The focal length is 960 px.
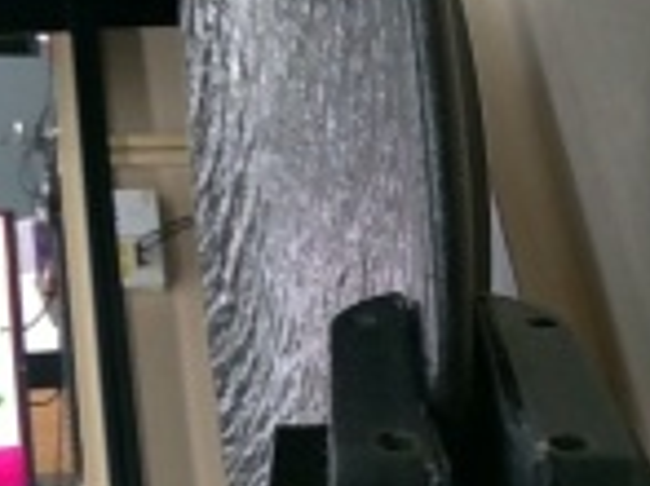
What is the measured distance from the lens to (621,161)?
20.5cm

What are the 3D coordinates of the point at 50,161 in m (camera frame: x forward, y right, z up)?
(1.752, -0.491, 0.144)

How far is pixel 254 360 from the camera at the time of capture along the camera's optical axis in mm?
244

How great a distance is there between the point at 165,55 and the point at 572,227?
156.1 cm

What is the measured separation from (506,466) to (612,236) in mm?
136

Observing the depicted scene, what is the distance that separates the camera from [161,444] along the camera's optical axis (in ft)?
4.67

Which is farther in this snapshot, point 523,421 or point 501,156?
point 501,156

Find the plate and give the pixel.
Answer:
(316, 103)

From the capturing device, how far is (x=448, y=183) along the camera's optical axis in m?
0.10

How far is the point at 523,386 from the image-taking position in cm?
8.8

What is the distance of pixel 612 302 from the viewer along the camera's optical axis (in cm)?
21.0

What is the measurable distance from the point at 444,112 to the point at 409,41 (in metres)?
0.01

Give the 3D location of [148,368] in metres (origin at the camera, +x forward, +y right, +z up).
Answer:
(1.471, -0.271, -0.195)

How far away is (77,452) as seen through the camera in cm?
155.5

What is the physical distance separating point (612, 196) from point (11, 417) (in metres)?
1.69

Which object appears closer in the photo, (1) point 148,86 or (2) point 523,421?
(2) point 523,421

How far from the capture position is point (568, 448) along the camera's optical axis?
0.259ft
